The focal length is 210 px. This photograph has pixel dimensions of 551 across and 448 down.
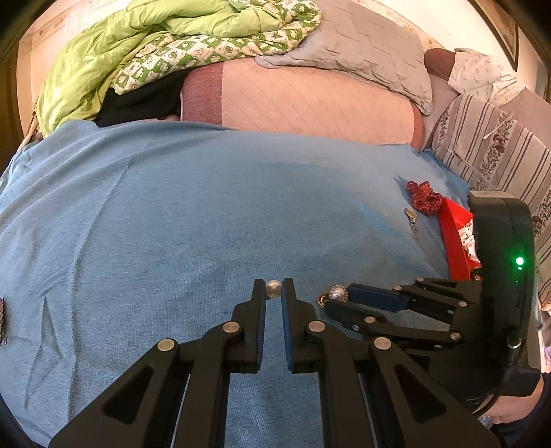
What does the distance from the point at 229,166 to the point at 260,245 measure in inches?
6.37

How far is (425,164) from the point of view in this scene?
0.509 m

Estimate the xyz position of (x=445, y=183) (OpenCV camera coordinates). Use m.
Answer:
(0.485, -0.128, 0.442)

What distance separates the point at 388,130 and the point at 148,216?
676 mm

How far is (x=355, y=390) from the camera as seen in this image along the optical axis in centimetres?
4.5

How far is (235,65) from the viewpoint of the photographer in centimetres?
38.6

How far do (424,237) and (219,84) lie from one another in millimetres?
517

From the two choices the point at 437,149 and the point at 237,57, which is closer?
the point at 237,57

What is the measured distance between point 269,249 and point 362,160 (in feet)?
1.118

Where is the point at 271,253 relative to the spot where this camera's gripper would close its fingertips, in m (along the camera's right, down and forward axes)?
(-0.002, -0.011, 0.075)

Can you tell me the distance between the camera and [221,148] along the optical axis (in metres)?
0.357

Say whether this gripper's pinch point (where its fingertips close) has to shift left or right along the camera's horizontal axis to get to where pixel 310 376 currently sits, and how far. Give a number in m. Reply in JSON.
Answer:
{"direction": "right", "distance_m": 0.027}

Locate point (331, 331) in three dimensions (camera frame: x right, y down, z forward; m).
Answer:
(0.023, 0.040, 0.073)

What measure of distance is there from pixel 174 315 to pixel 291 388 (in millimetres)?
105

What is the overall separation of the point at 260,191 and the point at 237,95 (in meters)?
0.304

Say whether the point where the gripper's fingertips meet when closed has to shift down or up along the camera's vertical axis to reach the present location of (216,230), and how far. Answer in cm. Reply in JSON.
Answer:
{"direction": "up", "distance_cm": 3.3}

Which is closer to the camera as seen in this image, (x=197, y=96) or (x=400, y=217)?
(x=400, y=217)

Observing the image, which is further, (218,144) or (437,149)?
(437,149)

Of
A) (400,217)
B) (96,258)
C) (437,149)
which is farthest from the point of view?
(437,149)

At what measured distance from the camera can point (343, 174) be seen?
350 millimetres

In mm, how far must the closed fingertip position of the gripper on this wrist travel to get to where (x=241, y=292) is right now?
52

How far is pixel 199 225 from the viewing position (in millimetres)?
216

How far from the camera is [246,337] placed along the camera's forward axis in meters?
0.075

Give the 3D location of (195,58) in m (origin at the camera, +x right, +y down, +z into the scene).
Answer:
(-0.179, -0.390, 0.341)

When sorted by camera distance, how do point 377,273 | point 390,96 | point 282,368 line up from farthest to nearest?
point 390,96 > point 377,273 > point 282,368

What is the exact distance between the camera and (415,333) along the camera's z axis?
9.1 cm

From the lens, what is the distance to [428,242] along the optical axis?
263mm
